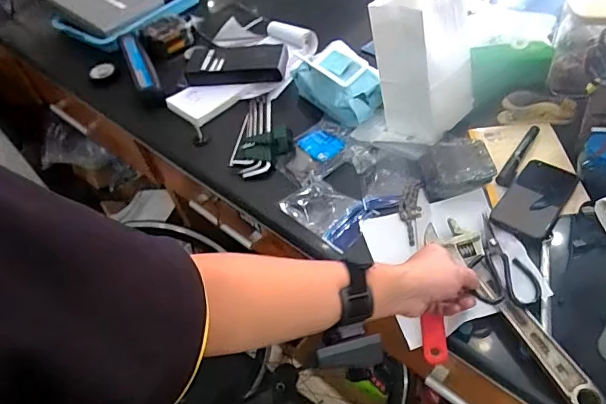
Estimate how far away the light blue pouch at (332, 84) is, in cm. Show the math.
Edges: (305, 57), (373, 114)
True span ~ 17.0 cm
Span in pixels = sqrt((373 - 305)**2 + (114 - 57)**2) = 89 px
Focal length ~ 470 px
Distance from the camera = focal length * true span / span in pixels = 470 * 17.0 / 89 = 89.8 cm
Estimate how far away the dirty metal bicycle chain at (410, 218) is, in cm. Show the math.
Edges: (410, 182), (410, 246)
True span ~ 9.9 cm
Span in pixels = 246 - 182 = 64 px
Distance from the camera = focal length * true span / span in pixels = 470 * 9.9 / 64 = 72.7 cm
